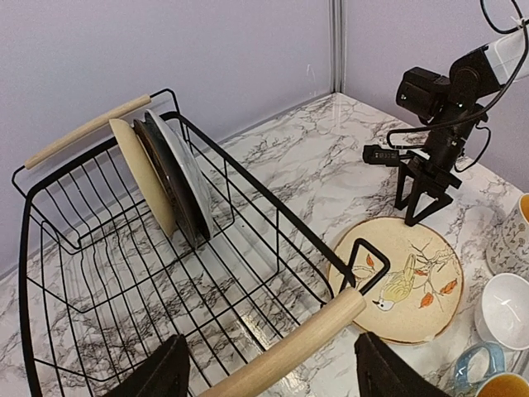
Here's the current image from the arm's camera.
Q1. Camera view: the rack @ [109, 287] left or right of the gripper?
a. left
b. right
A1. a

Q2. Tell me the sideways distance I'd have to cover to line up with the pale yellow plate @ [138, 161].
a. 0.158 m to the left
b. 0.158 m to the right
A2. a

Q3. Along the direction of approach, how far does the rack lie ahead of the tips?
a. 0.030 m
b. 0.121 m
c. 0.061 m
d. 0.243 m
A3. d

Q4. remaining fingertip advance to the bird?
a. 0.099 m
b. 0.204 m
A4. b

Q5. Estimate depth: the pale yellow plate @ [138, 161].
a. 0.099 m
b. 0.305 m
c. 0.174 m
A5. b

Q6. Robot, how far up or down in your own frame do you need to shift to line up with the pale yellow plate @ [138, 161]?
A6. 0.009 m up.

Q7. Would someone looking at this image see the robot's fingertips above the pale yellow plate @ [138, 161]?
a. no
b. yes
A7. a

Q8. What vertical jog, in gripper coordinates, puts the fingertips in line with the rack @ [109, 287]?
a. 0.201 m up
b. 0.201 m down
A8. b

